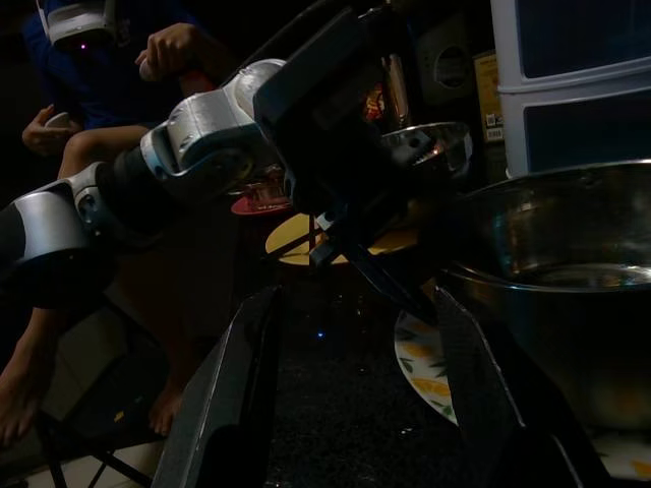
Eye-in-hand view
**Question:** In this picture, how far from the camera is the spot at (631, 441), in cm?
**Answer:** The depth is 15.0 centimetres.

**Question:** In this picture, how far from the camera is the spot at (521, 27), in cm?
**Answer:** The depth is 37.2 centimetres.

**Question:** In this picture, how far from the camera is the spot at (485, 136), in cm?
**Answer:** The depth is 68.4 centimetres.

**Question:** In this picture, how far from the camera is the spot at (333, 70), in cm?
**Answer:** The depth is 16.3 centimetres.

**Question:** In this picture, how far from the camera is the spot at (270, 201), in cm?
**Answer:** The depth is 61.4 centimetres.

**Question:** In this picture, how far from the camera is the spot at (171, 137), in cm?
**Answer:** The depth is 25.4 centimetres.

